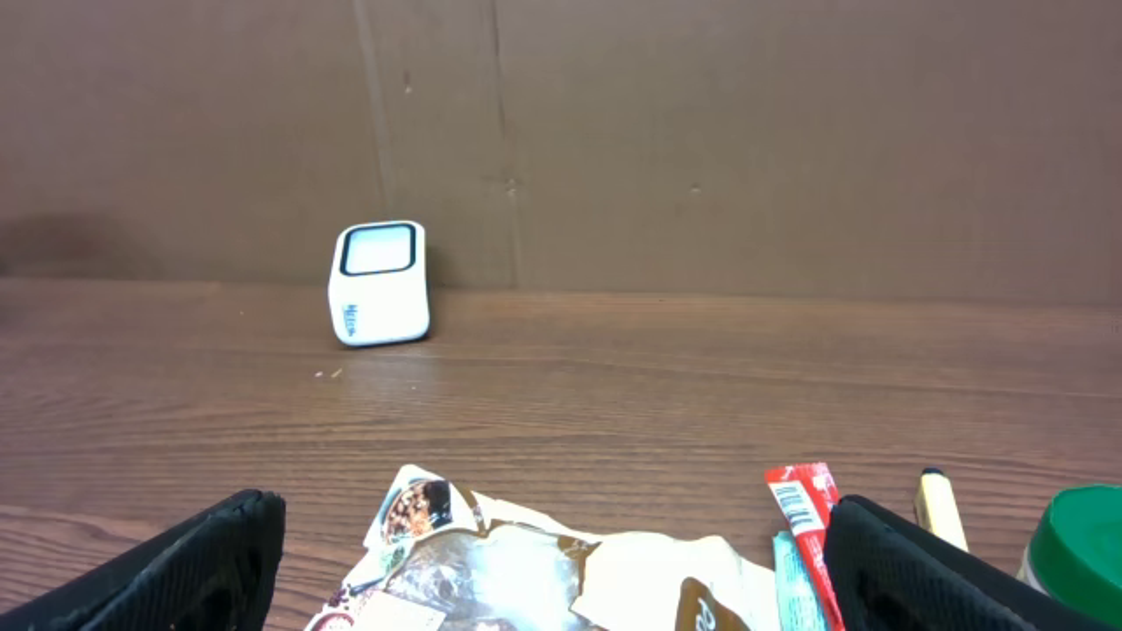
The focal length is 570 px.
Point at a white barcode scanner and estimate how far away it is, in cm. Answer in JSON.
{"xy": [376, 288], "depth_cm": 52.3}
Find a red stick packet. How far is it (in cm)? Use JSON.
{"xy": [800, 482], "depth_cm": 29.7}
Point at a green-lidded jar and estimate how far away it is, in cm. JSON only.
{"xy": [1073, 553], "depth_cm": 19.9}
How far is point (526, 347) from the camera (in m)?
0.524
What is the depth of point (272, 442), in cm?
41.8
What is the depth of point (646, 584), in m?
0.247
